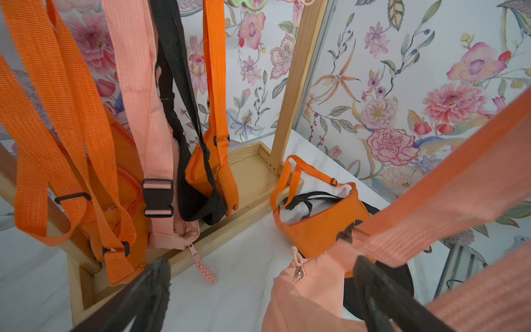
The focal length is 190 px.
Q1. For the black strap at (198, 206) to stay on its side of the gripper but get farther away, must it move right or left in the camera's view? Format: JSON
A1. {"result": "left"}

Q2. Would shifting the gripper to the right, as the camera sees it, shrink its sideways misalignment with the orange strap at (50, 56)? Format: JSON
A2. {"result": "no"}

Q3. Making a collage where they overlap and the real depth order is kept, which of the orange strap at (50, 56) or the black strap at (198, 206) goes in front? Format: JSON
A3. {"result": "the orange strap"}

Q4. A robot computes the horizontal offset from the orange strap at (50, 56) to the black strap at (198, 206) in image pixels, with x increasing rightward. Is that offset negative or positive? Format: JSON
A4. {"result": "positive"}

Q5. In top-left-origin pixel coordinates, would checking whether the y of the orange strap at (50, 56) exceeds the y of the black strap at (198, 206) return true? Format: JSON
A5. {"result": "no"}

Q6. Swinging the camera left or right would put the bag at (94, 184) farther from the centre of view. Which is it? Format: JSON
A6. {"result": "right"}

